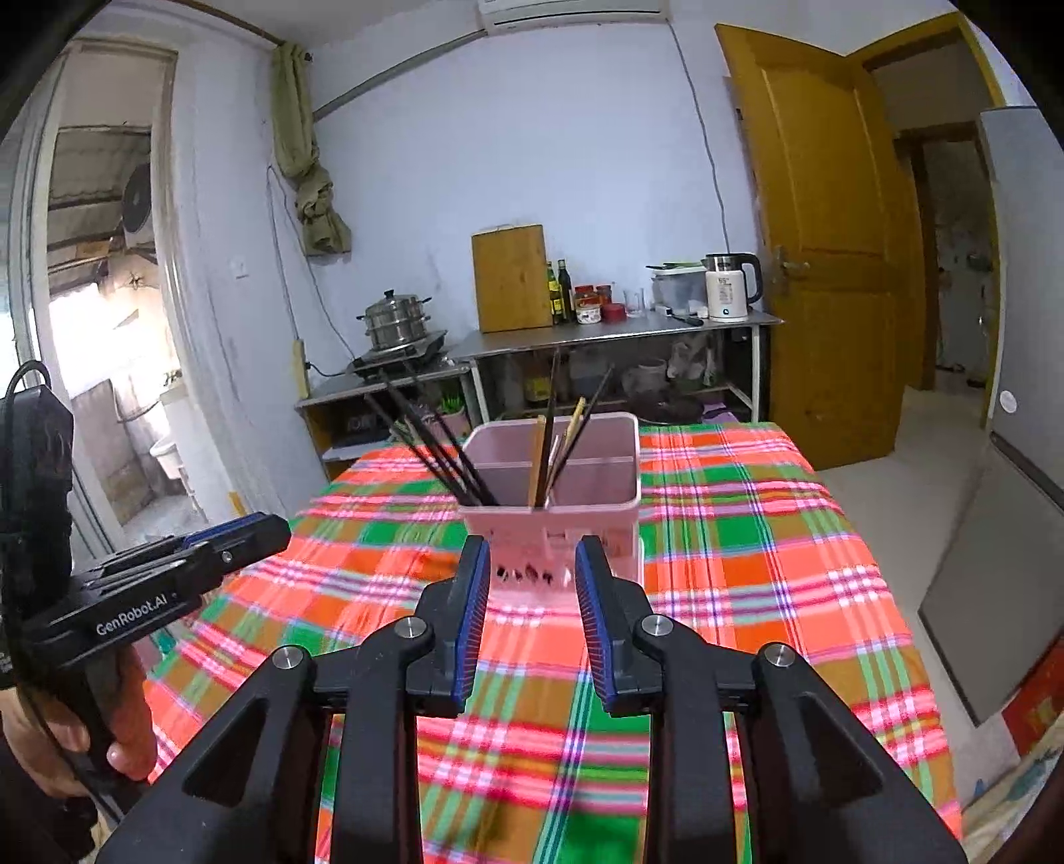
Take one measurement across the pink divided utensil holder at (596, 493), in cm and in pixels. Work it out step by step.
Actual span ≈ 14.0 cm
Edge pixels: (461, 515), (638, 509)
Apparent span = sqrt((638 - 461)^2 + (515 - 509)^2) = 177 px
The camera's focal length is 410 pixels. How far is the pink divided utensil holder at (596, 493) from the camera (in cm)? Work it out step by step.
Depth = focal length * actual span / apparent span = 410 * 14.0 / 177 = 32.4 cm
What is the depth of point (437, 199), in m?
1.546
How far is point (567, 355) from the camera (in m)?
1.676
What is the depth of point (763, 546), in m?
0.345
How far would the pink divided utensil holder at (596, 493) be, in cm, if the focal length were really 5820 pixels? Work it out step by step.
Depth = focal length * actual span / apparent span = 5820 * 14.0 / 177 = 460.3 cm
